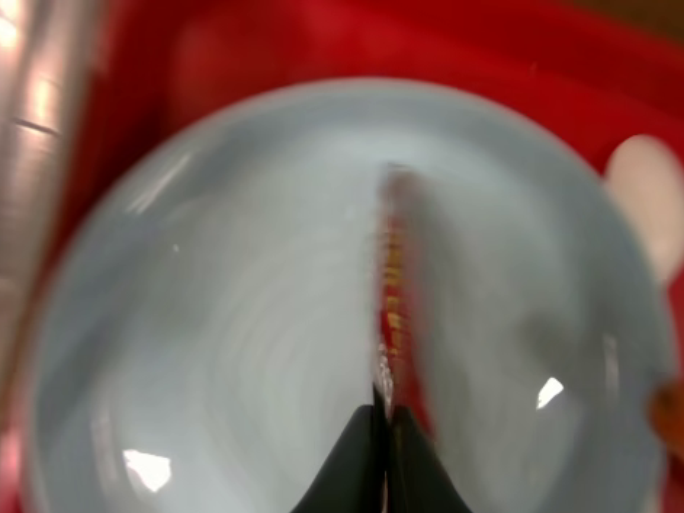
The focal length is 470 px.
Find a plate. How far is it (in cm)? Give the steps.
Pixel: (202, 371)
Edge pixels: (48, 300), (662, 300)
Span in pixels = 662 − 48 = 614 px
True span ≈ 17.4 cm
Distance = focal length × true span / span in pixels = 470 × 17.4 / 614 = 13.3 cm
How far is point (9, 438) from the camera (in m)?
0.126
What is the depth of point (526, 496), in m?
0.156
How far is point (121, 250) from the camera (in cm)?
12.8
